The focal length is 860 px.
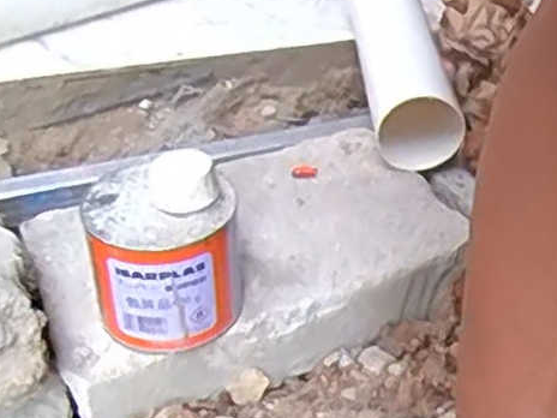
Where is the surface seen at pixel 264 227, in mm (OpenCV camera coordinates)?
(-11, 15, 683)

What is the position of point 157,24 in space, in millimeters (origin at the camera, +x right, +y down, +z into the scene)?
(-134, -205, 972)

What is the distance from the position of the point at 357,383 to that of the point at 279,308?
0.254 feet

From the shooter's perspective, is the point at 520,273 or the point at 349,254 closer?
the point at 520,273

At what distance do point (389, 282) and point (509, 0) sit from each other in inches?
13.57

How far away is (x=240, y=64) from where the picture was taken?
0.896m

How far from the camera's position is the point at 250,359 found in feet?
2.004

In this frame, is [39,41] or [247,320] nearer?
[247,320]

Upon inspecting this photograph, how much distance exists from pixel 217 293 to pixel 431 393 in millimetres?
162

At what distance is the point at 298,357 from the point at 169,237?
155 millimetres

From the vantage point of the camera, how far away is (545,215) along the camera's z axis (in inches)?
13.14

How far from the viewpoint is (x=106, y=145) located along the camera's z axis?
0.846 metres

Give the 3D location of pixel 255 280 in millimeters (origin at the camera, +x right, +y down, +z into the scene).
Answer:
(-17, 52, 632)

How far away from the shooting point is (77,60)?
0.916 meters

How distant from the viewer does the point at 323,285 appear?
624 millimetres

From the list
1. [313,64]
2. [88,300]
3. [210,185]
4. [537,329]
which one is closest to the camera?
[537,329]

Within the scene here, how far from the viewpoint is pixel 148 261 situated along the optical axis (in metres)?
0.532

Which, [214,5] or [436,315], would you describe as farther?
[214,5]

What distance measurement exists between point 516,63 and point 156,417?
35.2 centimetres

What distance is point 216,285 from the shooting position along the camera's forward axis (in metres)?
0.561

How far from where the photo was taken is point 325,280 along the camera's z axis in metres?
0.629

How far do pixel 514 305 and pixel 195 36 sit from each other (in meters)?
0.672

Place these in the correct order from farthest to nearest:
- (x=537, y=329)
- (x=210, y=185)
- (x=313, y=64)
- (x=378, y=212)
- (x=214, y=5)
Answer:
1. (x=214, y=5)
2. (x=313, y=64)
3. (x=378, y=212)
4. (x=210, y=185)
5. (x=537, y=329)
